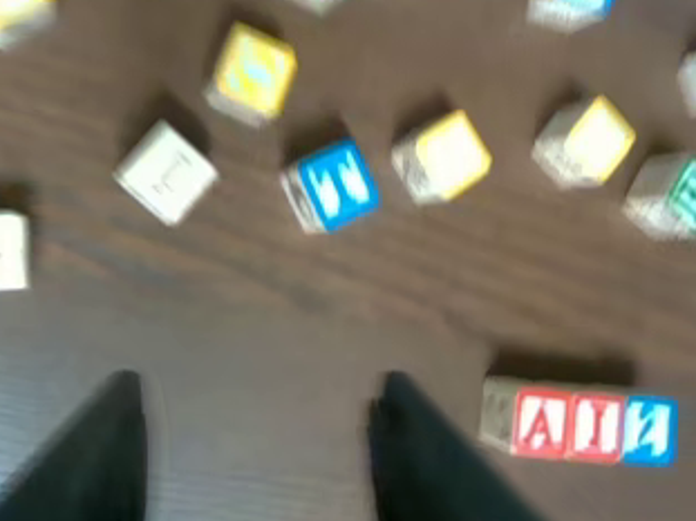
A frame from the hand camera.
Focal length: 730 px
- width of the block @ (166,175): 3 cm
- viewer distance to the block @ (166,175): 31 cm
